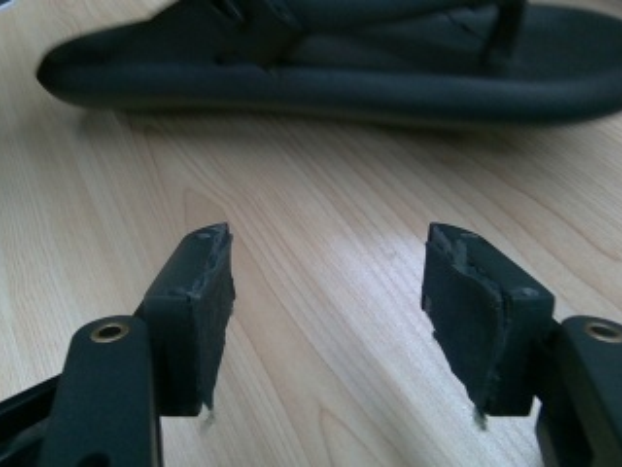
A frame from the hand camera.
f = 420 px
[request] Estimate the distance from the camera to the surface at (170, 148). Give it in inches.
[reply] The camera sees the surface at (170, 148) at a depth of 9.3 inches.
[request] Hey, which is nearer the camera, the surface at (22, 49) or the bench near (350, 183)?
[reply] Checking the surface at (22, 49) against the bench near (350, 183), the one with less depth is the bench near (350, 183).
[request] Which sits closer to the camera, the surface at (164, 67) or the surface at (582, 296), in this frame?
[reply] Checking the surface at (164, 67) against the surface at (582, 296), the one with less depth is the surface at (582, 296).
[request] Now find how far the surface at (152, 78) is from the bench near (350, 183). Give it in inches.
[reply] The straight-line distance between the bench near (350, 183) and the surface at (152, 78) is 4.5 inches.
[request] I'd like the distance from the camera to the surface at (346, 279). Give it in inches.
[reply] Along the camera's viewing axis, the surface at (346, 279) is 7.2 inches out.
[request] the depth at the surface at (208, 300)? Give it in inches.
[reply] The surface at (208, 300) is at a depth of 3.0 inches.
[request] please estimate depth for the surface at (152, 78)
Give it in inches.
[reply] The distance between the lens and the surface at (152, 78) is 8.4 inches.
